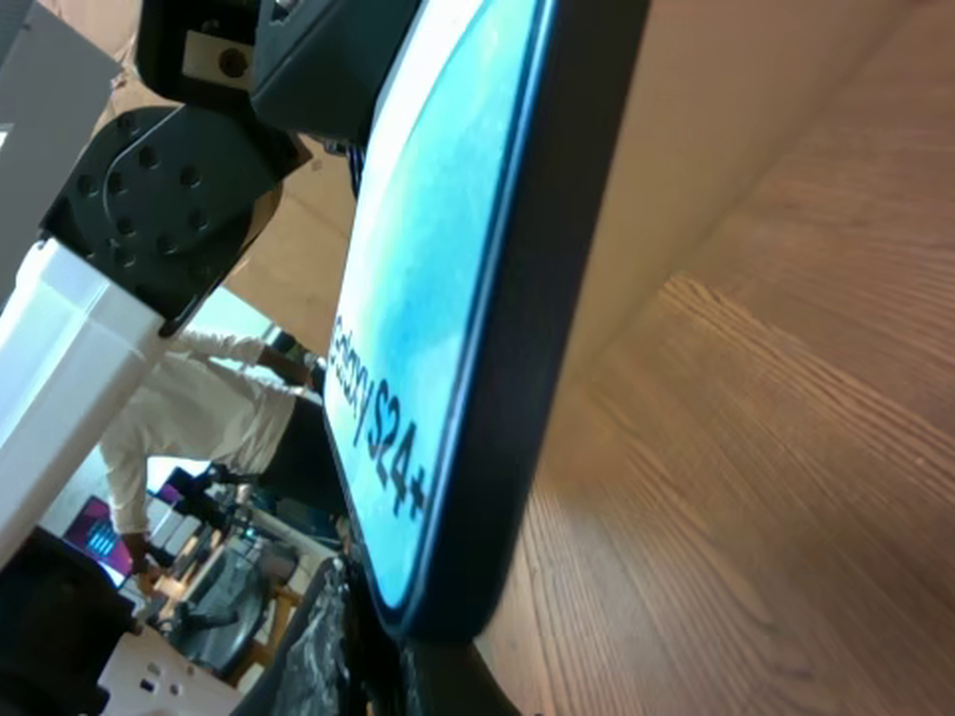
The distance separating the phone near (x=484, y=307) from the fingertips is 58 mm.
